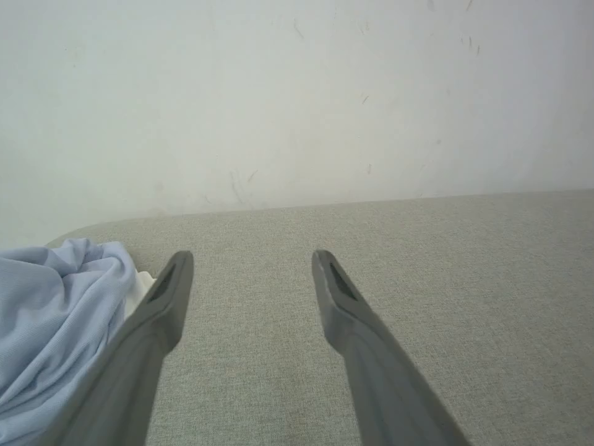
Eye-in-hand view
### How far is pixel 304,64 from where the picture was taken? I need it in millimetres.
approximately 486 millimetres

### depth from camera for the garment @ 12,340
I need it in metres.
approximately 0.176 metres

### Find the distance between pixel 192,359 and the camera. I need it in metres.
approximately 0.241 metres

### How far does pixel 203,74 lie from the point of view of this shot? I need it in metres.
approximately 0.467 metres

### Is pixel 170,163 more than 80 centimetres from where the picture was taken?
no

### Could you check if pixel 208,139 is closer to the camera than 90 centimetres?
yes

